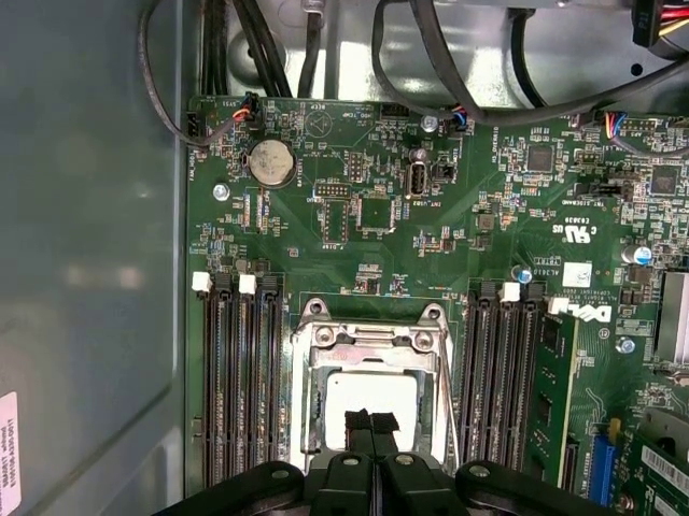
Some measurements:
Depth estimate for point (236, 397), please.
8.1 inches
Is point (512, 162) out past 5 inches from the camera?
yes
How far are point (177, 244) and point (508, 305) from each other?
6.0 inches
Checking: how far is point (192, 184) from my camera right now?
7.8 inches
